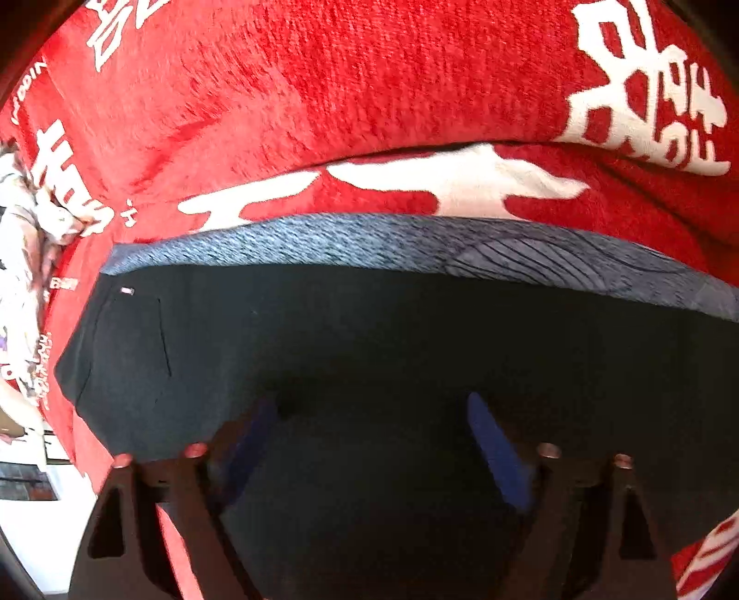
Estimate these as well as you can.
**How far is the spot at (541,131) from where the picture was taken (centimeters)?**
Around 11.4 centimetres

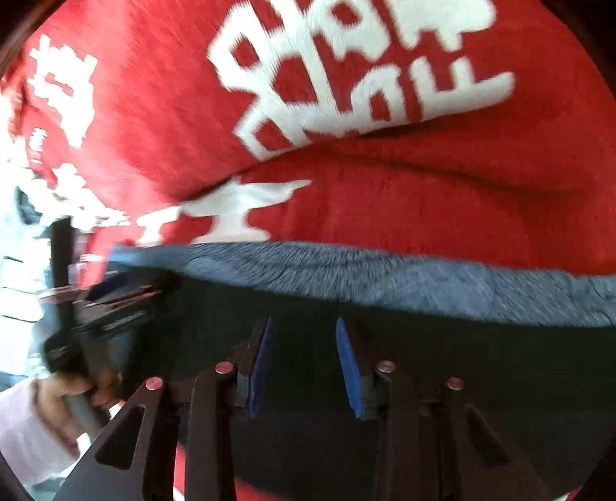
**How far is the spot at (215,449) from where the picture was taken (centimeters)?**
Around 4.3 centimetres

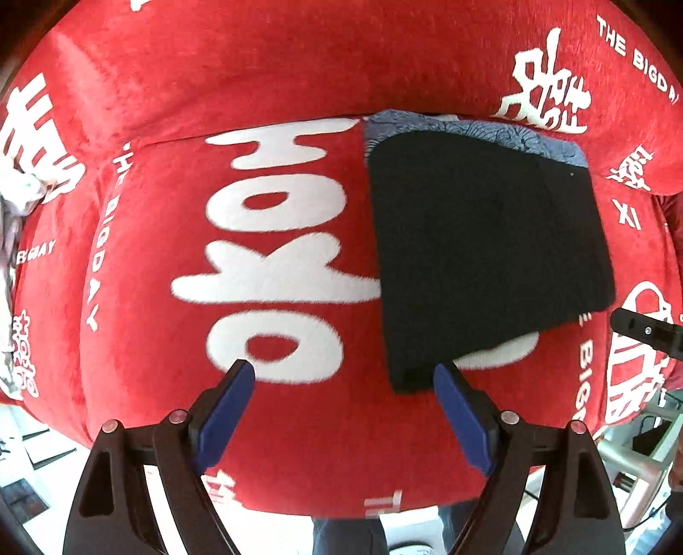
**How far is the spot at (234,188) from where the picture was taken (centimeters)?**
Around 23.9 centimetres

